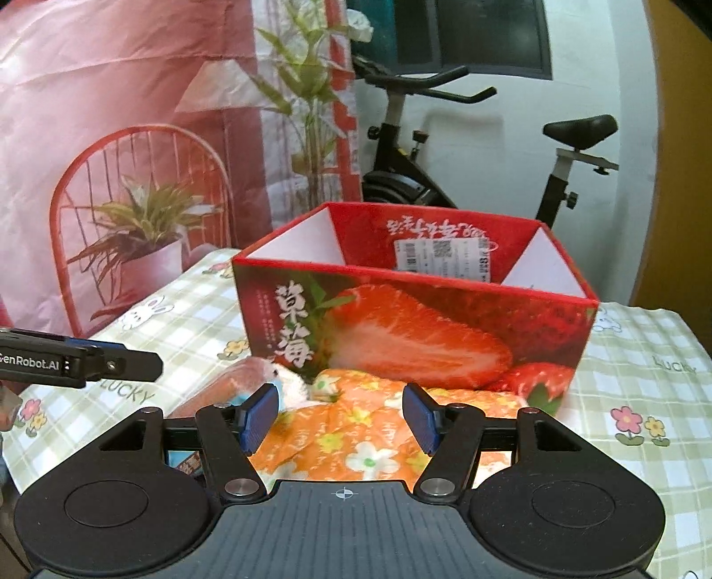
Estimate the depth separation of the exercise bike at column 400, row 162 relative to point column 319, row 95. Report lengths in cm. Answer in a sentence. The gap is 25.2 cm.
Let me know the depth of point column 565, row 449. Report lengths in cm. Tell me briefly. Somewhere near 6.5 cm.
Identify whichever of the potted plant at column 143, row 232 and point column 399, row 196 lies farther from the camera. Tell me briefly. point column 399, row 196
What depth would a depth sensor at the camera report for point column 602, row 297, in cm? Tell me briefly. Roughly 93.4 cm.
